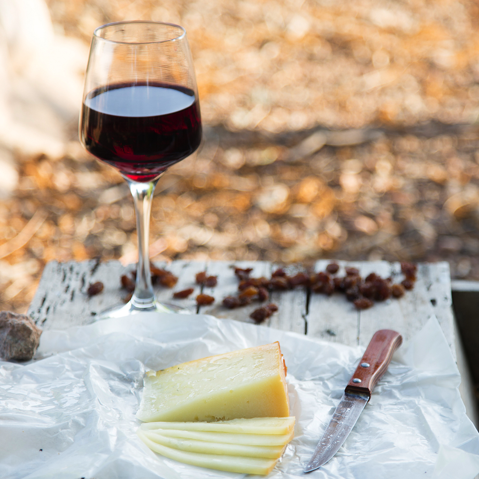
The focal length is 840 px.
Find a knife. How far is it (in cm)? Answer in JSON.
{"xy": [356, 395], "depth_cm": 54.9}
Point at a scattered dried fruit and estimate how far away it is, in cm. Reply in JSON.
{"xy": [263, 312], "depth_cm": 65.8}
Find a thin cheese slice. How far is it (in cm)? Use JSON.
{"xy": [231, 425], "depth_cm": 51.1}
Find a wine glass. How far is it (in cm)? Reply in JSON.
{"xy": [139, 121], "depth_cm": 57.2}
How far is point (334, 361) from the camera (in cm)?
58.6
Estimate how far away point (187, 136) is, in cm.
59.5
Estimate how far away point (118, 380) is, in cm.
56.8
